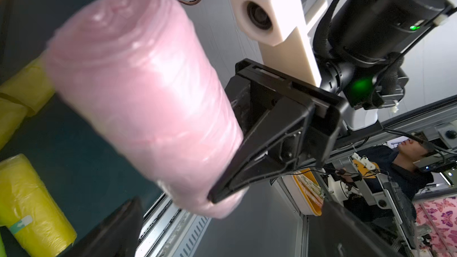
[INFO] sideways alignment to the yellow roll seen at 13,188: left by 11 inches
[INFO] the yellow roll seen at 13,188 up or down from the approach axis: down
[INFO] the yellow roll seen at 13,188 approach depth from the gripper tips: 4 inches
